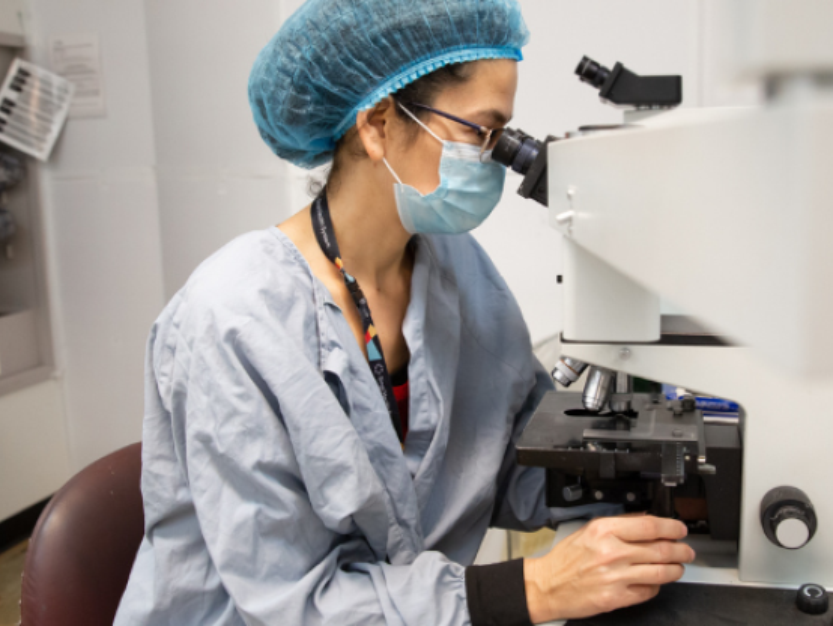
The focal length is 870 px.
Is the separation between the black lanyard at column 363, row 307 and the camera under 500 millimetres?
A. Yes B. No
B.
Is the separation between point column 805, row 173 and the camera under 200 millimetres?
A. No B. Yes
A.
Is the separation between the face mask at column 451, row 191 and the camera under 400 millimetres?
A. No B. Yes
A.
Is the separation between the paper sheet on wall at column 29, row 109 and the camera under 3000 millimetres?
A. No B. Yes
B.
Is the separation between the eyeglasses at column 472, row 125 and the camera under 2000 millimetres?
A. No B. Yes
B.
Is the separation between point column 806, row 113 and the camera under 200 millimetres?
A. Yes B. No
B.
